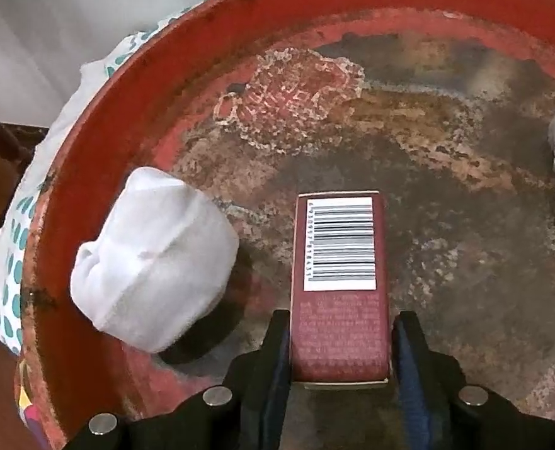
Looking at this photo, would you say the surface at (x=239, y=336) is nearer to the camera than the maroon barcode box at (x=341, y=281)?
No
From this vantage point, how far off is the rolled white sock at (x=153, y=262), in cm? A rough figure will do.
11
What's the distance from my viewpoint to the surface at (x=542, y=318), in cm? A rough figure will do.
11
